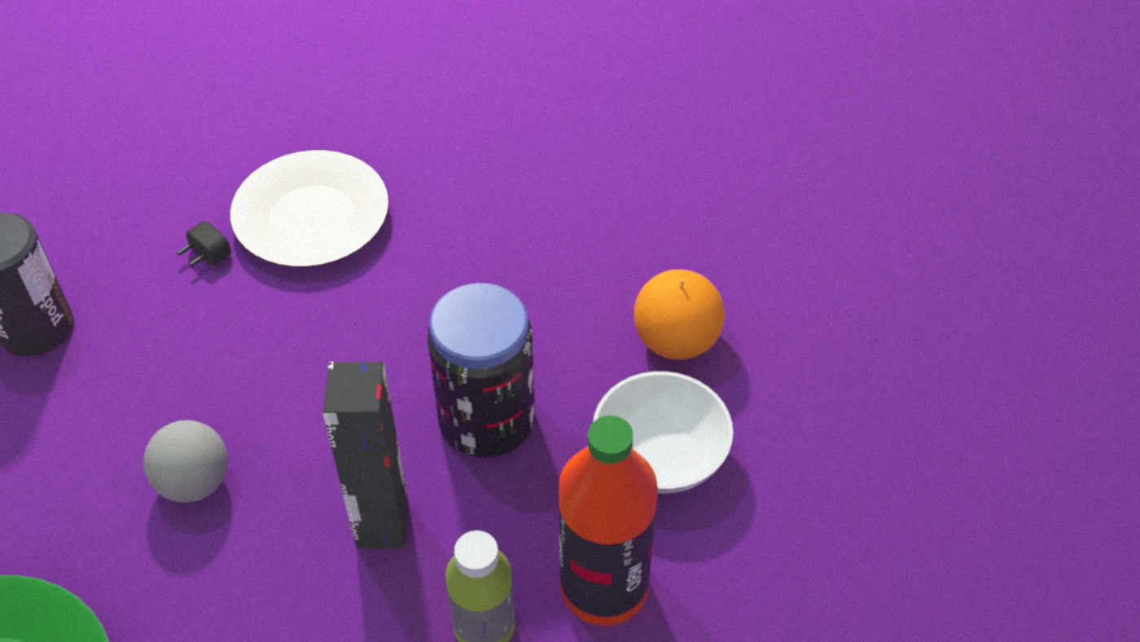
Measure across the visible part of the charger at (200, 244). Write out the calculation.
Real size ~ 4.1 cm
Edge pixels: (187, 231), (218, 262)
Size in pixels = sqrt((218 - 187)**2 + (262 - 231)**2) = 44 px
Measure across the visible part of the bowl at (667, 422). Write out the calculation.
Real size ~ 10.6 cm
Edge pixels: (628, 378), (713, 473)
Size in pixels = sqrt((713 - 628)**2 + (473 - 378)**2) = 127 px
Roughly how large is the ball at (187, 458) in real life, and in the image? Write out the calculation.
Real size ~ 6.4 cm
Edge pixels: (155, 490), (214, 432)
Size in pixels = sqrt((214 - 155)**2 + (490 - 432)**2) = 83 px
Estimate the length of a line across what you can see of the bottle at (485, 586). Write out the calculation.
Real size ~ 4.6 cm
Edge pixels: (447, 589), (511, 584)
Size in pixels = sqrt((511 - 447)**2 + (589 - 584)**2) = 64 px
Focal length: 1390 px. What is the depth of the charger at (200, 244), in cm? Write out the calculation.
Depth = focal length * real size / size in pixels = 1390 * 4.1 / 44 = 129.5 cm
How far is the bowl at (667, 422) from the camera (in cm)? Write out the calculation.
Depth = focal length * real size / size in pixels = 1390 * 10.6 / 127 = 116.0 cm
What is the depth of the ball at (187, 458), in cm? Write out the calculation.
Depth = focal length * real size / size in pixels = 1390 * 6.4 / 83 = 107.2 cm
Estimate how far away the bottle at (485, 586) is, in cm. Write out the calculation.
Depth = focal length * real size / size in pixels = 1390 * 4.6 / 64 = 99.9 cm
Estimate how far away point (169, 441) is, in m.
1.09
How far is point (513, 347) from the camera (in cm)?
105.8
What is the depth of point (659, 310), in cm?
117.3
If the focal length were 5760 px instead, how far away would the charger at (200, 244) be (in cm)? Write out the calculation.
Depth = focal length * real size / size in pixels = 5760 * 4.1 / 44 = 536.7 cm
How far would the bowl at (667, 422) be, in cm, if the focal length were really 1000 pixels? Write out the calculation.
Depth = focal length * real size / size in pixels = 1000 * 10.6 / 127 = 83.5 cm
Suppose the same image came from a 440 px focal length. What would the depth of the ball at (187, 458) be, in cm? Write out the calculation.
Depth = focal length * real size / size in pixels = 440 * 6.4 / 83 = 33.9 cm
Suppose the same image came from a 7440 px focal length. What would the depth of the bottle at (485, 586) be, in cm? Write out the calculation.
Depth = focal length * real size / size in pixels = 7440 * 4.6 / 64 = 534.8 cm
